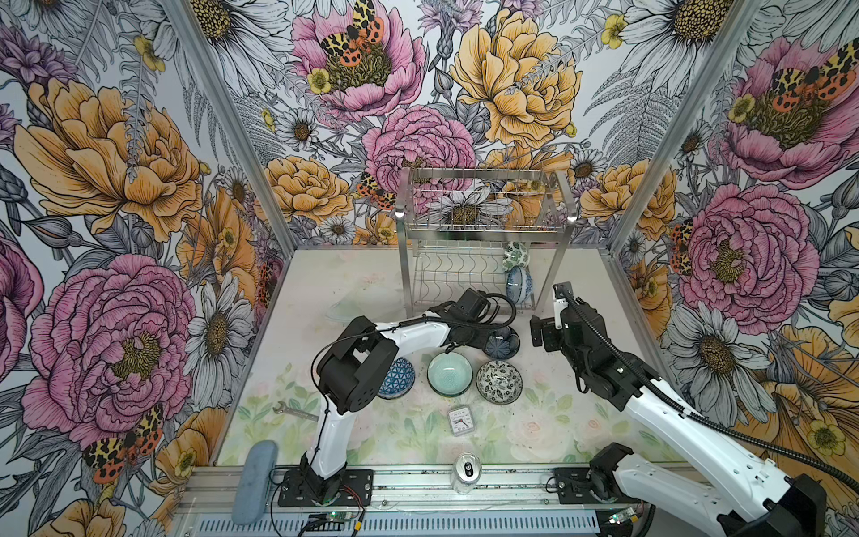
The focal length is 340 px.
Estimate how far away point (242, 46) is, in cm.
77.9
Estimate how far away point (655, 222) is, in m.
1.05
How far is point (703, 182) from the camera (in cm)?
86.9
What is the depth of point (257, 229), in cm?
105.0
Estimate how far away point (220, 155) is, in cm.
87.1
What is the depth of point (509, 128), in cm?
93.9
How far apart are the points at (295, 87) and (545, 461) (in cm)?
109.1
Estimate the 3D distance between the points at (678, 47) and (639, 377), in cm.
79.0
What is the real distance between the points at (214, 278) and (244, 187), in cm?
29.3
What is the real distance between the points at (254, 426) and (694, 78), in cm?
138.9
